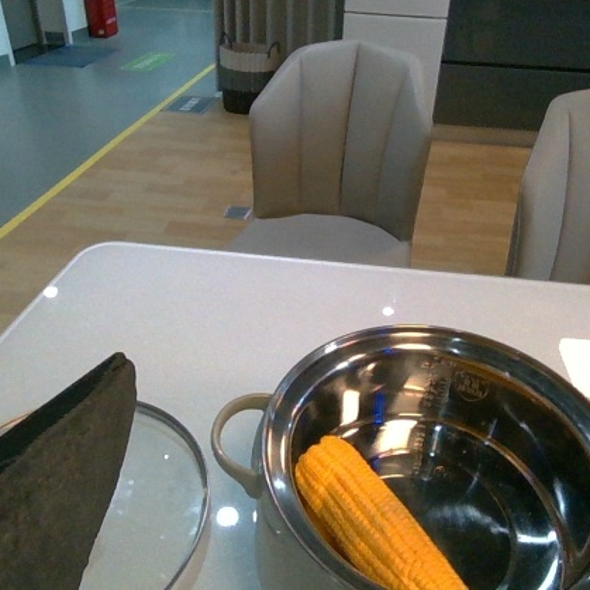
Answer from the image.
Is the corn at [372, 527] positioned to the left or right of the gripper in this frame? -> right
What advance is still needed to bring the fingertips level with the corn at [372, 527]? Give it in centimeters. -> Looks like 14.3 centimeters.
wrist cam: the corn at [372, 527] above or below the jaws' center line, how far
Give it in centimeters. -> That's 25.1 centimeters down, gripper frame.
